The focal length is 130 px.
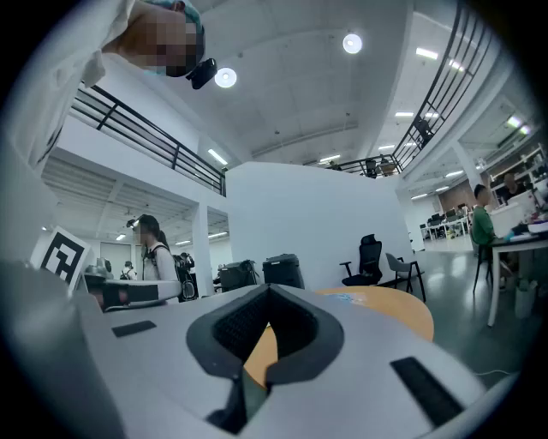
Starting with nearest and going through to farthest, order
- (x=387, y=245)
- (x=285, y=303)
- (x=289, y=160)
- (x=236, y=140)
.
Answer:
(x=285, y=303) → (x=387, y=245) → (x=236, y=140) → (x=289, y=160)

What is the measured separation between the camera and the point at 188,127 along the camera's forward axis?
2.462 m

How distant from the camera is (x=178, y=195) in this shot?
193.4cm

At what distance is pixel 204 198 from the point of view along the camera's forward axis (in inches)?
94.90

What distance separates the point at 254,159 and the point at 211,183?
3.126 meters

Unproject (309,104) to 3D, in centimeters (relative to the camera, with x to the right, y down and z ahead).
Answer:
(113.8, -369.2, 332.5)

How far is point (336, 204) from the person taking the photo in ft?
7.776

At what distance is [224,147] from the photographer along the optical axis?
3538mm

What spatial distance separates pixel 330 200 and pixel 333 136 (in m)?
4.087

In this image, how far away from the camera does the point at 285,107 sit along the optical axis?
11.143ft

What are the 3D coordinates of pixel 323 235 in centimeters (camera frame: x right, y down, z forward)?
(90.4, 32.1, 230.1)

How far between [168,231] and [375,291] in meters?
5.319

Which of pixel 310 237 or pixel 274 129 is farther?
pixel 274 129

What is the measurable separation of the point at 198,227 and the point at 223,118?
3.550m

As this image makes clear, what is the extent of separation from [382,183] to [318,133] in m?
3.507

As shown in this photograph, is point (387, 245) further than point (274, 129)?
No

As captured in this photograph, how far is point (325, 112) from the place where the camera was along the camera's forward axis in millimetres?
3640

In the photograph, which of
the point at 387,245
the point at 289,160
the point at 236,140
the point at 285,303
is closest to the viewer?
the point at 285,303

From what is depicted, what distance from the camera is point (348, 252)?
2.149m

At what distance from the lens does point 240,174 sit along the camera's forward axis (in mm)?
3068

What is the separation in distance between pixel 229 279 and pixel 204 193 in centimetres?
172.8

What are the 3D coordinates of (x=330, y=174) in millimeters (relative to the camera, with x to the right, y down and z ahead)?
(1195, -921, 2537)

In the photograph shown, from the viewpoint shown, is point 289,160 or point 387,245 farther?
point 289,160
